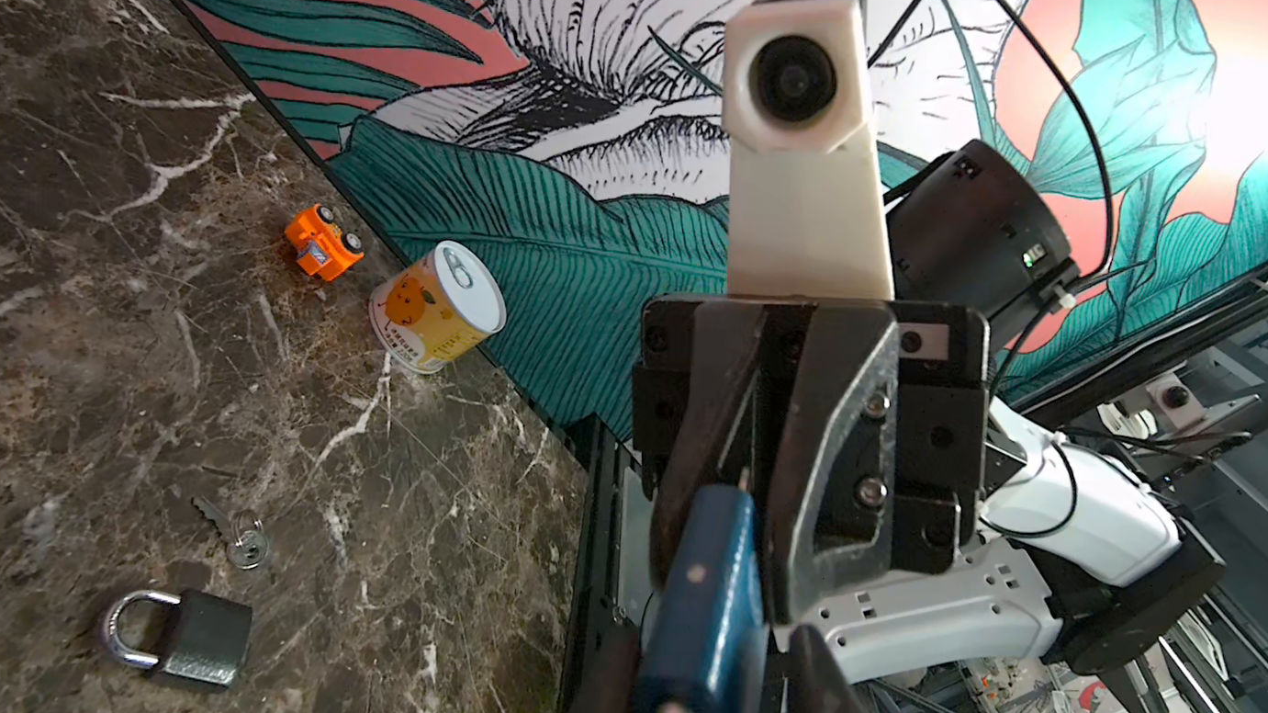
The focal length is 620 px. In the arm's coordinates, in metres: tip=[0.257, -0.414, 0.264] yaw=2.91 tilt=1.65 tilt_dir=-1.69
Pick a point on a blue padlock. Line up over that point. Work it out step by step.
Blue padlock: at (709, 603)
Going straight down, the gripper lands at: (702, 662)
Gap right in the picture ~ -0.010 m
Gap up in the picture ~ -0.002 m
Picture right, in the arm's axes = (cos(yaw), sin(yaw)) = (cos(2.91), sin(2.91)) = (-0.973, 0.230)
Picture up, in the arm's axes = (-sin(yaw), cos(yaw)) = (-0.230, -0.973)
Move = gap right * picture right + gap up * picture up = -0.010 * (-0.973, 0.230) + (-0.002) * (-0.230, -0.973) = (0.010, 0.000) m
New position = tip + move = (0.257, -0.414) + (0.010, 0.000) = (0.267, -0.414) m
Length of the move = sqrt(0.010**2 + 0.000**2) = 0.010 m
Lined up before the move (within 0.02 m)? 0.010 < 0.02, so yes
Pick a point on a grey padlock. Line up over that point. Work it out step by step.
Grey padlock: at (187, 638)
Going straight down, the gripper lands at: (702, 662)
Gap right in the picture ~ -0.018 m
Gap up in the picture ~ 0.122 m
Picture right, in the arm's axes = (cos(yaw), sin(yaw)) = (cos(2.91), sin(2.91)) = (-0.973, 0.230)
Picture up, in the arm's axes = (-sin(yaw), cos(yaw)) = (-0.230, -0.973)
Move = gap right * picture right + gap up * picture up = -0.018 * (-0.973, 0.230) + 0.122 * (-0.230, -0.973) = (-0.011, -0.123) m
New position = tip + move = (0.257, -0.414) + (-0.011, -0.123) = (0.246, -0.537) m
Length of the move = sqrt((-0.011)**2 + (-0.123)**2) = 0.123 m
Lined up before the move (within 0.02 m)? 0.123 >= 0.02, so no
